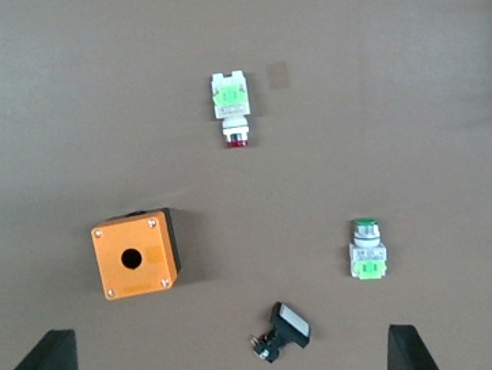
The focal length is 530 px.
How far forward along the gripper's pointing direction does the orange box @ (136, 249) sit relative to the gripper's fingertips?
38.1 cm
If I wanted my jaws lined up with the orange box, how far would I slide sideways?
12.9 cm to the left
